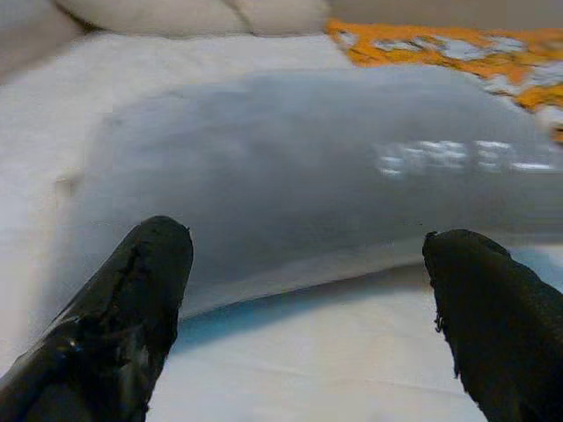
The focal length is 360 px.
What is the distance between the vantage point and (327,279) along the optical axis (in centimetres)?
27.1

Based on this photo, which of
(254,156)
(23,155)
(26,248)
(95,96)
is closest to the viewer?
(254,156)

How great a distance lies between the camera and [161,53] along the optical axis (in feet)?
2.72

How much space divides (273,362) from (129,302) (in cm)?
21.1

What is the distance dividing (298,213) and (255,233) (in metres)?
0.03

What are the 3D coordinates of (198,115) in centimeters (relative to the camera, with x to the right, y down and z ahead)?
(-5.4, -6.2, 23.8)

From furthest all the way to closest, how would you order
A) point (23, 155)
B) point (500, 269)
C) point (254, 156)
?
point (23, 155), point (254, 156), point (500, 269)

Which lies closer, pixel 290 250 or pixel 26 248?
pixel 290 250

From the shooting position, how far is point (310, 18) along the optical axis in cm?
98.4

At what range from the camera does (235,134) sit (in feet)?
0.73

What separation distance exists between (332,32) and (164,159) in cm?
91.1

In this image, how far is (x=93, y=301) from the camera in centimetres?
6.3

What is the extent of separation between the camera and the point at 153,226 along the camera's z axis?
0.09m

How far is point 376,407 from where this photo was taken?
0.23 m

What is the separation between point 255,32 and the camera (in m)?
0.98

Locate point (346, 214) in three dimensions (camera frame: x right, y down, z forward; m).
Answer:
(0.043, 0.004, 0.229)

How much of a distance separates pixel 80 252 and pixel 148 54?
0.75 meters

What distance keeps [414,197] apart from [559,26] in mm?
1273

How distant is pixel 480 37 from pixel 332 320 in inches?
40.33

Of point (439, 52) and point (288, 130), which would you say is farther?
point (439, 52)

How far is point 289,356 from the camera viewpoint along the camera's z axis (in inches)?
10.12

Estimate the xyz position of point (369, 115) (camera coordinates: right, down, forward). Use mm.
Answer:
(62, -64, 246)
